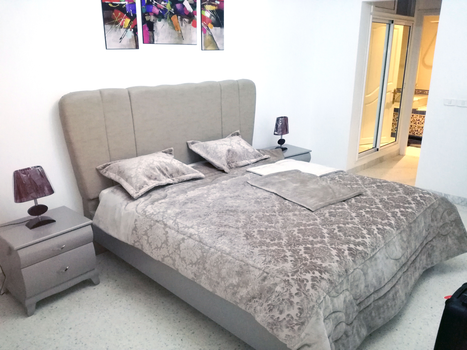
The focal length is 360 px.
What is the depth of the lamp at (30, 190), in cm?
246.5
